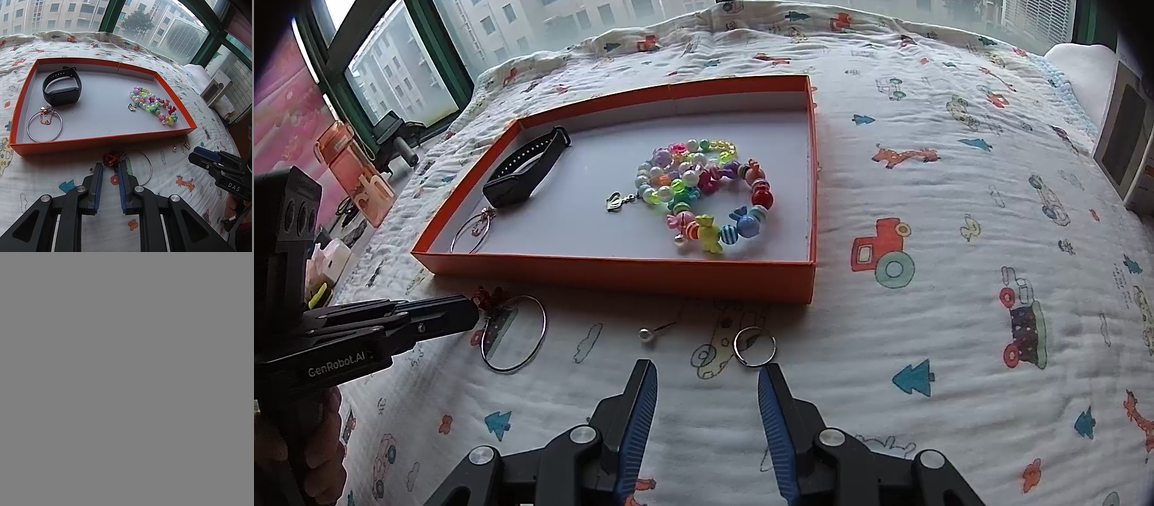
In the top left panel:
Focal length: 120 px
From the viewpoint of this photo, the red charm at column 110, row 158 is 6 in away.
